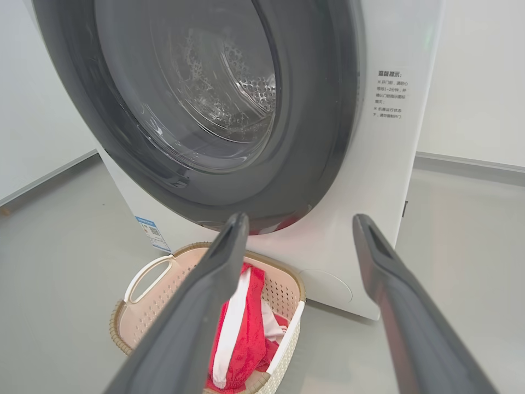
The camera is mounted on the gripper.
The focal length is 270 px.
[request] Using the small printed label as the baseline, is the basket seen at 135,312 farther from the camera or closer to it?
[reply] farther
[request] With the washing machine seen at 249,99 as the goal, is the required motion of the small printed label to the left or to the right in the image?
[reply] left
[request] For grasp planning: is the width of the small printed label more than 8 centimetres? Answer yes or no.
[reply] No
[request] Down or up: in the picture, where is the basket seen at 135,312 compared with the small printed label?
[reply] down
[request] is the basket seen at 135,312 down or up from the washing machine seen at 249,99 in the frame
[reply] down
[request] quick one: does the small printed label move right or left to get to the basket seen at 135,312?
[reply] left
